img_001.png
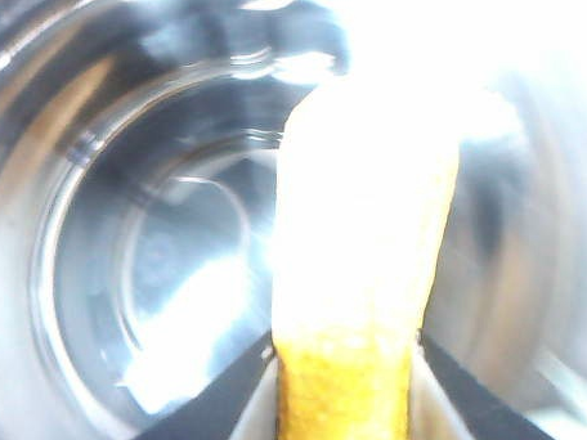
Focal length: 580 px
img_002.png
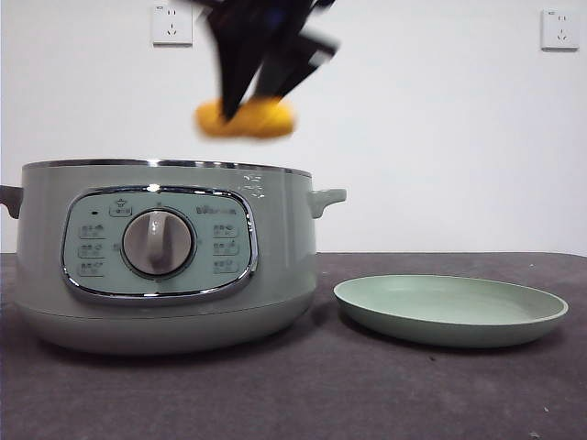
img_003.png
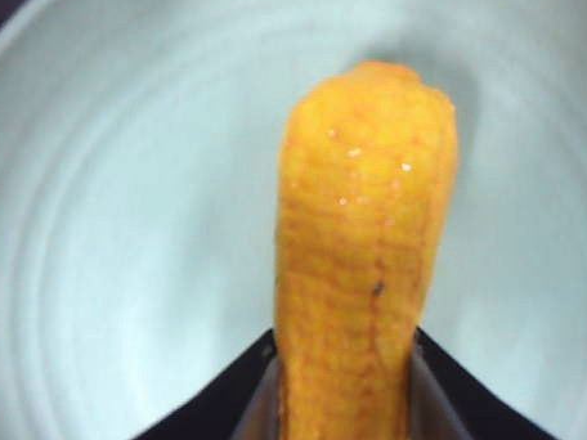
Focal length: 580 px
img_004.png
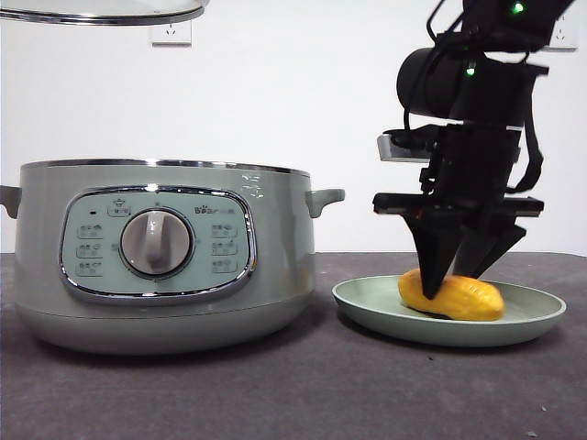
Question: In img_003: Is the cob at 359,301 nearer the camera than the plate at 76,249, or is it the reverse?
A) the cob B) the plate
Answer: A

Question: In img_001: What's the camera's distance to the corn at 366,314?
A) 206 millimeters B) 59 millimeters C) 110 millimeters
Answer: C

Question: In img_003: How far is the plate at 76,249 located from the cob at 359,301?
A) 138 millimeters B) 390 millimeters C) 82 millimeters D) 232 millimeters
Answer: C

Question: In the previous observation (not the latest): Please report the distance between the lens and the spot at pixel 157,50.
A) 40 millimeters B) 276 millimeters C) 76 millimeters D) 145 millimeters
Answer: D

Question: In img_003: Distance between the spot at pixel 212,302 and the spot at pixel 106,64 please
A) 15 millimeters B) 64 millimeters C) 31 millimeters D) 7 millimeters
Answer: B

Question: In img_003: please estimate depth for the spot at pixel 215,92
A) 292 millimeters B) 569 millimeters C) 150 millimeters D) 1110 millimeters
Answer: C

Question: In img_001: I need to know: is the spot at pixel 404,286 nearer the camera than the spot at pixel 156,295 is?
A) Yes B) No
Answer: A

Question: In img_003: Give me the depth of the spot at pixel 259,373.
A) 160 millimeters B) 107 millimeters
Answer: B

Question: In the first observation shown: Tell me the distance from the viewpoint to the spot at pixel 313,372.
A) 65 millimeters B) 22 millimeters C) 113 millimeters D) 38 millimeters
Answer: C

